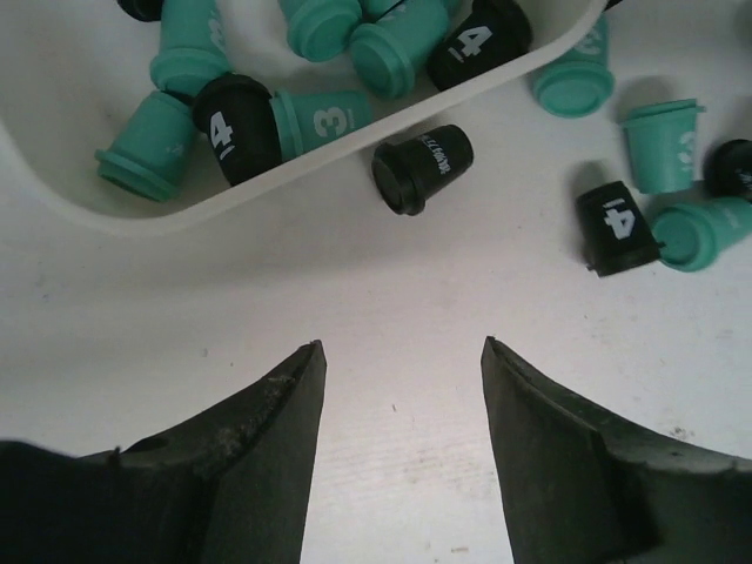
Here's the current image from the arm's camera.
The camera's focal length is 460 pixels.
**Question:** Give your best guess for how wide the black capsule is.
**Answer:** 0.028 m.

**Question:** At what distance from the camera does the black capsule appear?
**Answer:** 0.207 m.

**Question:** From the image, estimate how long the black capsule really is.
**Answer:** 0.048 m.

